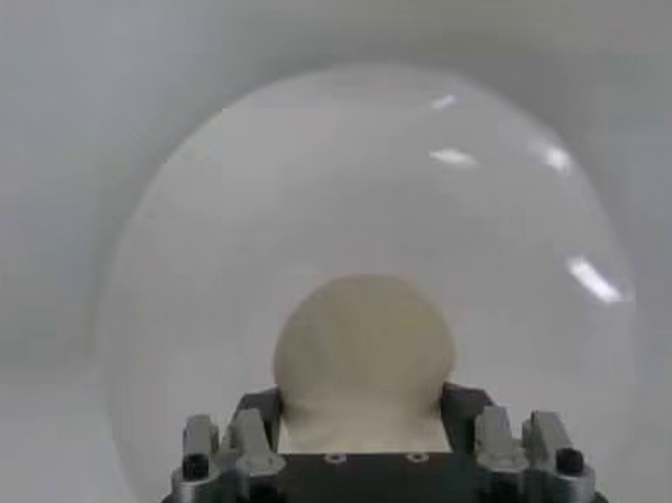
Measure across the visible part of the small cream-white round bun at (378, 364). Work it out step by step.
Real span ≈ 7.2 cm
Edge pixels: (274, 364), (452, 364)
Span in the image = 452 - 274 = 178 px
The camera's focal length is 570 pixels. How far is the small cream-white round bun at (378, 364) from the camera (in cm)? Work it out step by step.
Distance from the camera = focal length × real span / span in the image = 570 × 7.2 / 178 = 23.1 cm
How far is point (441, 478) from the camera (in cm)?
15.5
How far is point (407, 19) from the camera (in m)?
0.35
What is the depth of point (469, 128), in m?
0.34
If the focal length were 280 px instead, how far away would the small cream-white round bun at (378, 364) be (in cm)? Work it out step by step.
Distance from the camera = focal length × real span / span in the image = 280 × 7.2 / 178 = 11.3 cm
